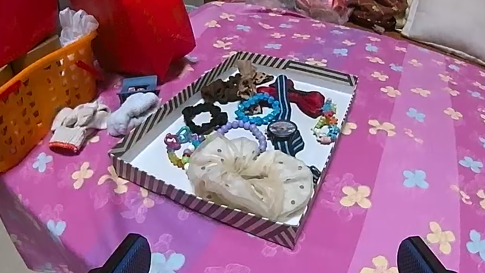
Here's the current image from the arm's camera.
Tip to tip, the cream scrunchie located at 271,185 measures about 0.126 m.
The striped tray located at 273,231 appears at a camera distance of 0.255 m.
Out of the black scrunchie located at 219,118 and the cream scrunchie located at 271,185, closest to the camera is the cream scrunchie.
